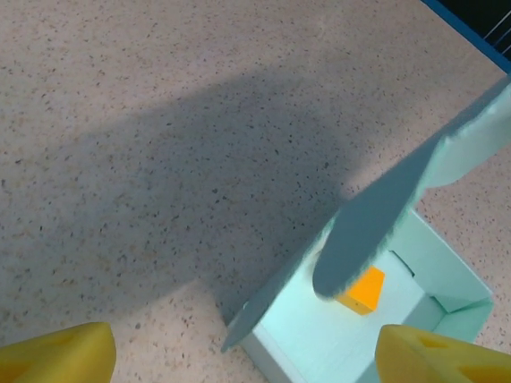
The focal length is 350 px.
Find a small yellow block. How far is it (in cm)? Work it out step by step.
Position in the image: (361, 297)
Edge pixels: (349, 308), (384, 277)
Size in the image = sqrt((384 - 349)^2 + (308 - 277)^2) = 47 px
Real size: about 3.4 cm
Distance = focal length * real size / size in the image = 350 * 3.4 / 47 = 25.3 cm
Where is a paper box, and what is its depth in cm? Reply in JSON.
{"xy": [312, 346], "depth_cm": 22.6}
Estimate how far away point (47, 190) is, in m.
0.228
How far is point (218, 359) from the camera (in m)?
0.208
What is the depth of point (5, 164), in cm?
22.8
